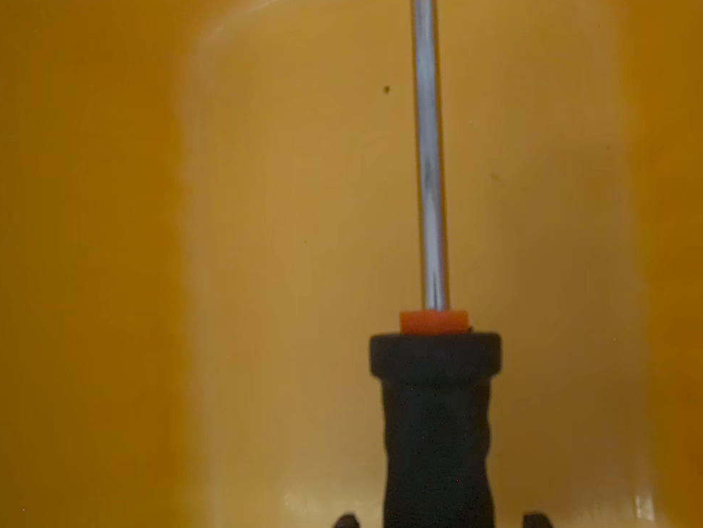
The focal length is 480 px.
<question>Need the closer of the screwdriver at (436,407) and pixel (275,0) to the camera.</question>
<answer>the screwdriver at (436,407)</answer>
<question>Now find how far the bin at (65,257) is from the screwdriver at (436,407).</question>
<answer>approx. 10 centimeters</answer>
<question>9 centimeters: is the bin at (65,257) farther than that from the camera? Reply YES or NO.</question>
<answer>YES</answer>
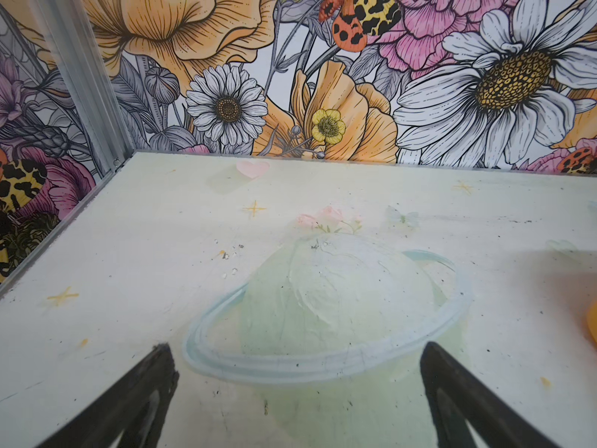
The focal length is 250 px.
<question>Need the closer of pixel (557,390) and pixel (355,135) to the camera.</question>
<answer>pixel (557,390)</answer>
<question>Now find how far pixel (490,397) is from pixel (236,315).</question>
<answer>approx. 19 centimeters</answer>
<question>10 centimeters: is pixel (490,397) farther than that from the camera? Reply YES or NO.</question>
<answer>NO</answer>
